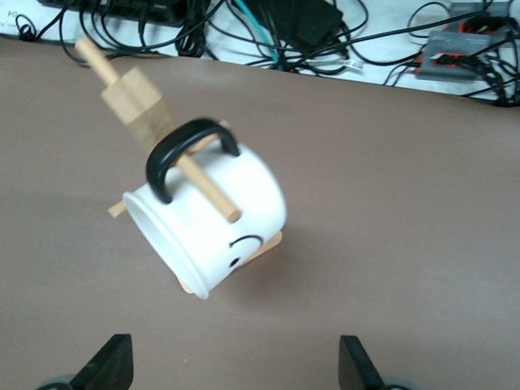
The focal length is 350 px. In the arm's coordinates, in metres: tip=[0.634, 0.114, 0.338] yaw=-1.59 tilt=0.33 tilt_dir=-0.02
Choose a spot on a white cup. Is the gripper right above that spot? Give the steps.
White cup: at (201, 247)
Going straight down, the gripper lands at: (252, 323)
Offset right in the image ~ -0.024 m
Offset up in the image ~ 0.059 m
Image right, in the arm's axes = (cos(yaw), sin(yaw)) = (cos(-1.59), sin(-1.59)) = (-0.019, -1.000)
Image up, in the arm's axes = (-sin(yaw), cos(yaw)) = (1.000, -0.019)
Move = offset right * image right + offset up * image up = -0.024 * (-0.019, -1.000) + 0.059 * (1.000, -0.019) = (0.059, 0.023) m
Goal = tip + move = (0.634, 0.114) + (0.059, 0.023) = (0.693, 0.137) m
Distance to move = sqrt(0.059**2 + 0.023**2) = 0.063 m
Lined up (within 0.02 m)? 0.063 >= 0.02, so no
